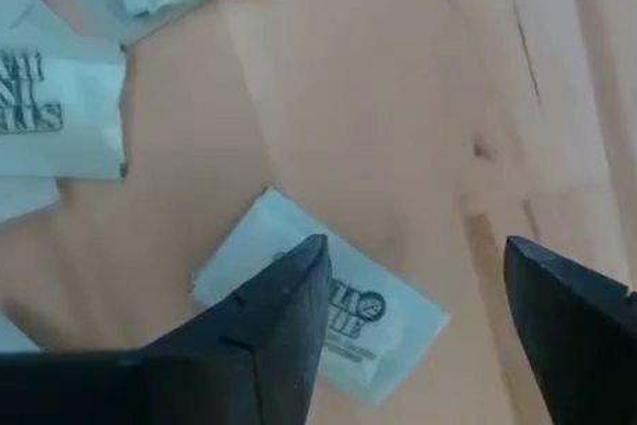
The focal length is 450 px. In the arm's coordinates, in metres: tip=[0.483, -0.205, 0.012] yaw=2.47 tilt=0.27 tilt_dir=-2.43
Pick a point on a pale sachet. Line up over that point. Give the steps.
Pale sachet: at (24, 84)
Going straight down, the gripper lands at: (417, 238)
Error right in the picture ≈ -0.094 m
Error up in the picture ≈ 0.039 m
Picture right, in the arm's axes = (cos(yaw), sin(yaw)) = (cos(2.47), sin(2.47)) = (-0.783, 0.622)
Picture up, in the arm's axes = (-sin(yaw), cos(yaw)) = (-0.622, -0.783)
Move = error right · picture right + error up · picture up = -0.094 · (-0.783, 0.622) + 0.039 · (-0.622, -0.783) = (0.049, -0.089) m
Goal = tip + move = (0.483, -0.205) + (0.049, -0.089) = (0.532, -0.294) m
Length of the move = √(0.049² + (-0.089)²) = 0.102 m
Lined up before moving (within 0.02 m)? 0.102 ≥ 0.02, so no
